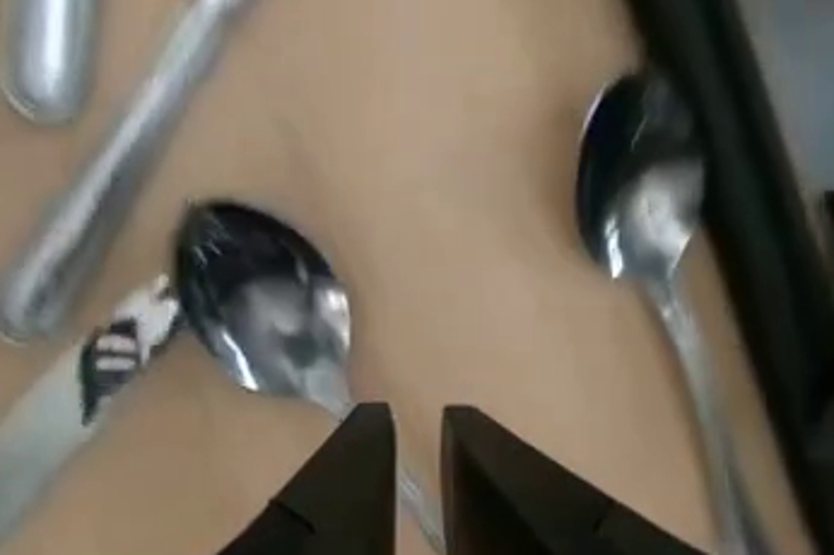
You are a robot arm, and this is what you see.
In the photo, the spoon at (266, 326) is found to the left of the gripper.
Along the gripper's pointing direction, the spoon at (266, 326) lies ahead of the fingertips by 9.2 cm.
